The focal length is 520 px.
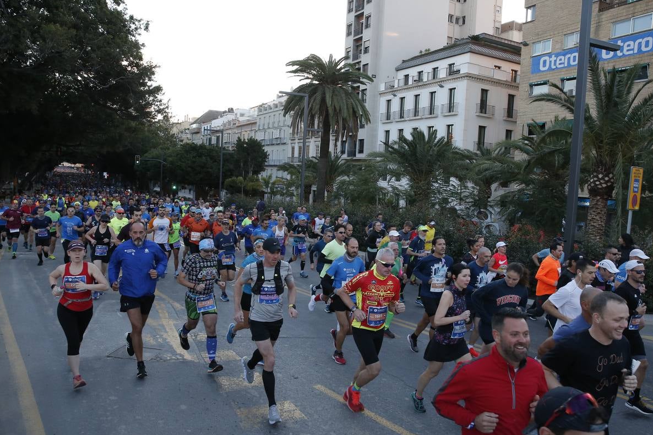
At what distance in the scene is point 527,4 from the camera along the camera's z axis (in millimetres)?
34362

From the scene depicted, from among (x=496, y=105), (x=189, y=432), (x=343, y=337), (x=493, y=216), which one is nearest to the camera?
(x=189, y=432)

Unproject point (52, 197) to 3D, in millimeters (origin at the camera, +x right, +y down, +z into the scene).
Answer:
(-15130, -1094, 28814)

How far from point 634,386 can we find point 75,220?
44.7ft

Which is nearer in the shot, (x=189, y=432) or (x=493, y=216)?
(x=189, y=432)

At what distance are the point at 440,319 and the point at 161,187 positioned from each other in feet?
246

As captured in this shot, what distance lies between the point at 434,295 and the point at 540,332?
3522 mm

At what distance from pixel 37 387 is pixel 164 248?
27.2ft

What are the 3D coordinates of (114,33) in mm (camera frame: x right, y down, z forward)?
(-12243, -10649, 30081)

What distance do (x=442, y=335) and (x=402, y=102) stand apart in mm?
44968

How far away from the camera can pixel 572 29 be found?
3073 centimetres

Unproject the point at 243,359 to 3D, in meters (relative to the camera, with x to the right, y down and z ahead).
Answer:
(-1.00, 1.72, 6.24)

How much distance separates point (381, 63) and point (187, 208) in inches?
1355

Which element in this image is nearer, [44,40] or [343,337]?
[343,337]

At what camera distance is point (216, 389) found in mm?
6121

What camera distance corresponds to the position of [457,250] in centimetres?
1603

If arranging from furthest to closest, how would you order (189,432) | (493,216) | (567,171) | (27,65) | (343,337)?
1. (493,216)
2. (27,65)
3. (567,171)
4. (343,337)
5. (189,432)

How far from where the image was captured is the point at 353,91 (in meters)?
32.9

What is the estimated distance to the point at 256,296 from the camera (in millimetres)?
5763

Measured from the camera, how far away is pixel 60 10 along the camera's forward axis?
1041 inches

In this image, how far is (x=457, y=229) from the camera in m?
16.5

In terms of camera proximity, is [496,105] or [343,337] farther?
[496,105]

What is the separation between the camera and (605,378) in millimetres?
3505
